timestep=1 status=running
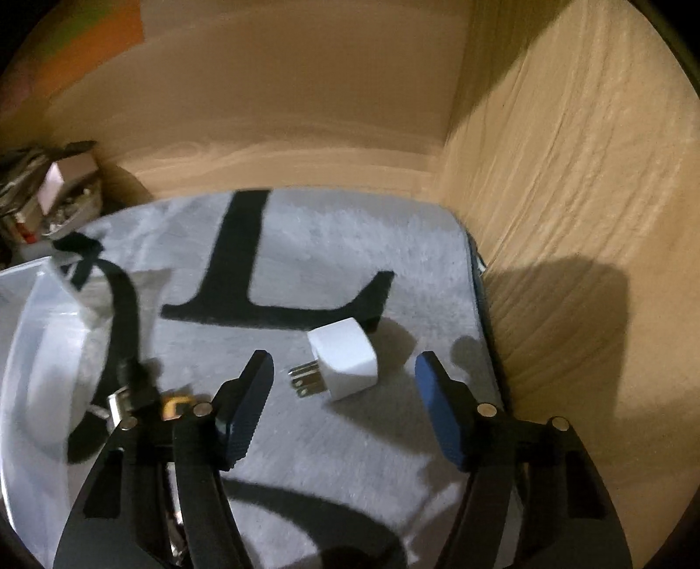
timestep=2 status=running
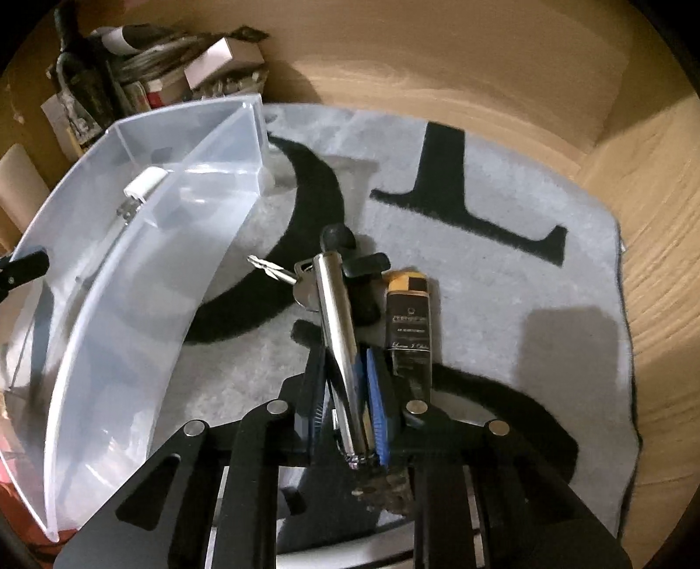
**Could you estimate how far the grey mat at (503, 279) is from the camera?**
Along the camera's viewing axis, the grey mat at (503, 279) is 153 mm out.

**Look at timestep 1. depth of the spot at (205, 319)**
The distance from the camera to the spot at (205, 319) comes out to 172 mm.

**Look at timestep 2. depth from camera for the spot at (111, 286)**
Measured from the camera, the spot at (111, 286) is 71 mm away.

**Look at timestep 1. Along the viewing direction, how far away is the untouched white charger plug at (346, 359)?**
The distance between the lens and the untouched white charger plug at (346, 359) is 129 mm.

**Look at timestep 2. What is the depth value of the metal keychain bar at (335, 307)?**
The z-distance from the camera to the metal keychain bar at (335, 307) is 117 mm.

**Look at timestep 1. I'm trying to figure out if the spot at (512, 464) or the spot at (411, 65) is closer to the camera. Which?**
Between the spot at (512, 464) and the spot at (411, 65), the one closer to the camera is the spot at (512, 464).

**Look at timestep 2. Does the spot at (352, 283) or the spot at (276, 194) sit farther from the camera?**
Of the two, the spot at (352, 283) and the spot at (276, 194), the farther is the spot at (276, 194).

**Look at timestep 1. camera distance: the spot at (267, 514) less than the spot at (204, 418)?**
No.

